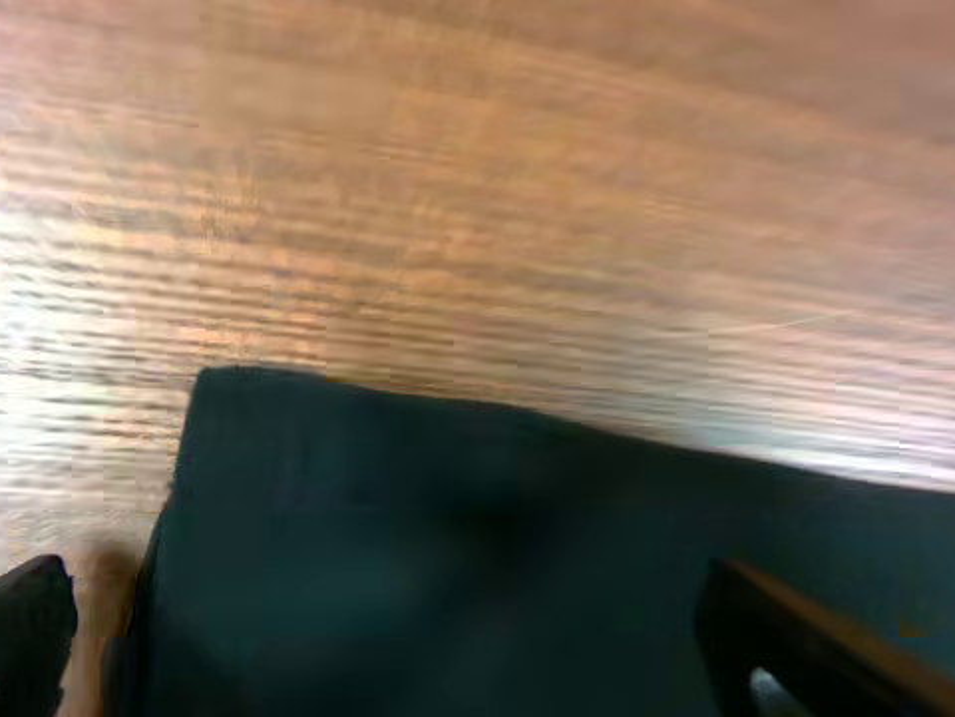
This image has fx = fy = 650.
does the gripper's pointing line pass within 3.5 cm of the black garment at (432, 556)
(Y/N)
Y

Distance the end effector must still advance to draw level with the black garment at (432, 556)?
Roughly 2 cm

